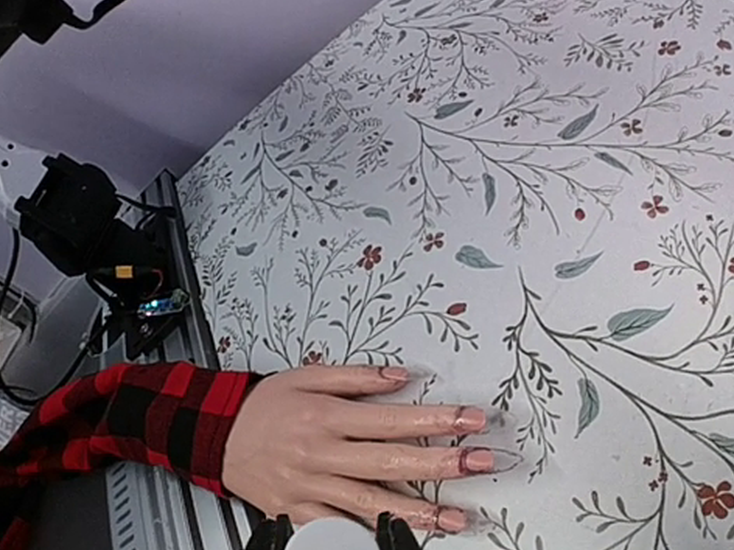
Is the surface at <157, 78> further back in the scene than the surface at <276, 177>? Yep.
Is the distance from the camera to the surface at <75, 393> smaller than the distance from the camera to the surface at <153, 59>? Yep.
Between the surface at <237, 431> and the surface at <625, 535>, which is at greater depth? surface at <237, 431>
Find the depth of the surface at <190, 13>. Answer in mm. 568
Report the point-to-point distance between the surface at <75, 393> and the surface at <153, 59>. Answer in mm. 430
